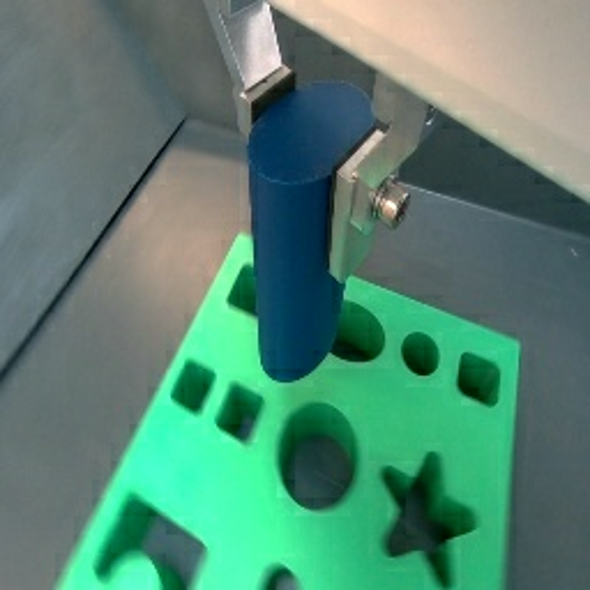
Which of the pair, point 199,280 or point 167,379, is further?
point 199,280

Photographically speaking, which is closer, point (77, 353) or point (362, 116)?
point (362, 116)

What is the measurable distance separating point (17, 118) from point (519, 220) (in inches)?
20.63

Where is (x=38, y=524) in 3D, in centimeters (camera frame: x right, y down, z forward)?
(-19.2, 13.2, 27.3)

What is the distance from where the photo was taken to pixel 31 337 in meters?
0.349

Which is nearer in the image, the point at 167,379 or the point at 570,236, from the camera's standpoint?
the point at 167,379

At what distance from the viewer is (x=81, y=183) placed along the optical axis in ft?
1.302

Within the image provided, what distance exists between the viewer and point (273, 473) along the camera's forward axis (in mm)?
229

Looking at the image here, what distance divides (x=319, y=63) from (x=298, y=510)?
322 millimetres

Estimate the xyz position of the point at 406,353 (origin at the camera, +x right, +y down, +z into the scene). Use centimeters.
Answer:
(9.1, 3.4, 27.6)

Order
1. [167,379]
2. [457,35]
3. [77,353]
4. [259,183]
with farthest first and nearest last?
[77,353]
[167,379]
[259,183]
[457,35]

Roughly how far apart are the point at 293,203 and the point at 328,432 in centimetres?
19.3

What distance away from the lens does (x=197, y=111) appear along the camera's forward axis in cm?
47.5

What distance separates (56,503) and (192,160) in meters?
0.308

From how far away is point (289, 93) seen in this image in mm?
133

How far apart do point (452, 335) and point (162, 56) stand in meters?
0.420

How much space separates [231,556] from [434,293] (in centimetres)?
24.2

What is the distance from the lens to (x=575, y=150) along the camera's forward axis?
61 millimetres

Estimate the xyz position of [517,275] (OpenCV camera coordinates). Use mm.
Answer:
(217, -14, 338)

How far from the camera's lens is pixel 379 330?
275 millimetres

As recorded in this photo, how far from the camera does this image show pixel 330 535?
0.211m

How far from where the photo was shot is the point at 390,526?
211 millimetres

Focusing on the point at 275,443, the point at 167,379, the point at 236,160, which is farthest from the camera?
the point at 236,160
